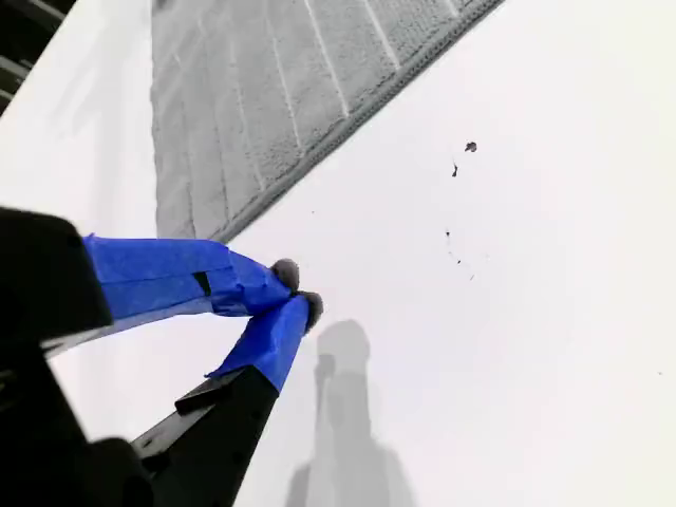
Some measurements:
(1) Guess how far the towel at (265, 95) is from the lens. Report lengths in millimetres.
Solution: 233 millimeters
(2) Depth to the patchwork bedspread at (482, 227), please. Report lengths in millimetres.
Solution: no patchwork bedspread in view
